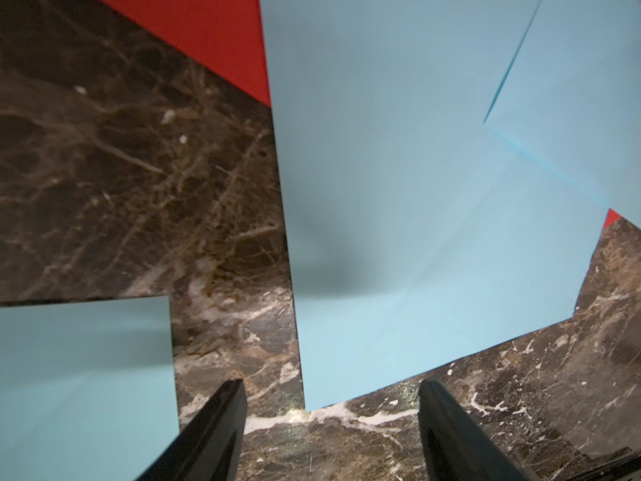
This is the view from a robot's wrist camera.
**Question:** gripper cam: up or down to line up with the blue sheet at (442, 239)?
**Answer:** up

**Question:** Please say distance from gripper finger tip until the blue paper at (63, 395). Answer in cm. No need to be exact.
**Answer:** 9 cm

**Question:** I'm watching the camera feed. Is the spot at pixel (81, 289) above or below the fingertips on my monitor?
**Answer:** above

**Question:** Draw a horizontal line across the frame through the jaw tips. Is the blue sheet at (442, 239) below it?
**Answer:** no

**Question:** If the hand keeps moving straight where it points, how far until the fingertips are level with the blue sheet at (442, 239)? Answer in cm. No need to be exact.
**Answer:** 5 cm

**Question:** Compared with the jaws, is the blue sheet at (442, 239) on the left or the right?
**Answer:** right

